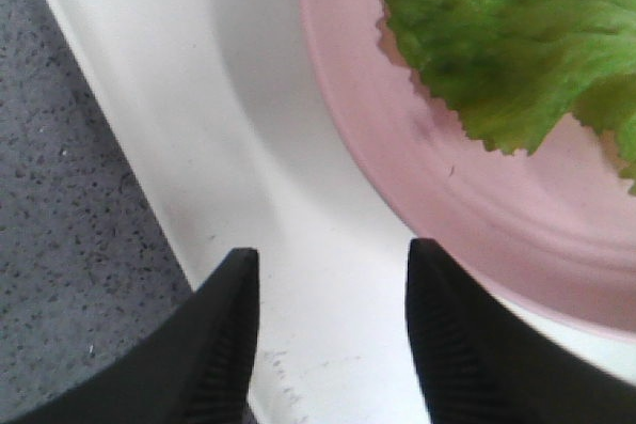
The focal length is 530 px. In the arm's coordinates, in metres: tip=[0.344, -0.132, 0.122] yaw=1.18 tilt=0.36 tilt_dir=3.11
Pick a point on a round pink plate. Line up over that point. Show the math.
Round pink plate: at (546, 225)
Going straight down, the gripper lands at: (345, 238)
Gap right in the image ~ 0.057 m
Gap up in the image ~ 0.007 m
Image right, in the arm's axes = (cos(yaw), sin(yaw)) = (cos(1.18), sin(1.18)) = (0.381, 0.925)
Image up, in the arm's axes = (-sin(yaw), cos(yaw)) = (-0.925, 0.381)
Move = gap right * image right + gap up * image up = 0.057 * (0.381, 0.925) + 0.007 * (-0.925, 0.381) = (0.015, 0.055) m
New position = tip + move = (0.344, -0.132) + (0.015, 0.055) = (0.359, -0.077) m
Distance to move = sqrt(0.015**2 + 0.055**2) = 0.057 m
Lined up to begin with (within 0.02 m)? 0.057 >= 0.02, so no
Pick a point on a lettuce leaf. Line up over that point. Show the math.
Lettuce leaf: at (531, 17)
Going straight down, the gripper lands at: (345, 238)
Gap right in the image ~ 0.049 m
Gap up in the image ~ 0.063 m
Image right, in the arm's axes = (cos(yaw), sin(yaw)) = (cos(1.18), sin(1.18)) = (0.381, 0.925)
Image up, in the arm's axes = (-sin(yaw), cos(yaw)) = (-0.925, 0.381)
Move = gap right * image right + gap up * image up = 0.049 * (0.381, 0.925) + 0.063 * (-0.925, 0.381) = (-0.040, 0.069) m
New position = tip + move = (0.344, -0.132) + (-0.040, 0.069) = (0.304, -0.063) m
Distance to move = sqrt((-0.040)**2 + 0.069**2) = 0.080 m
Lined up to begin with (within 0.02 m)? 0.080 >= 0.02, so no
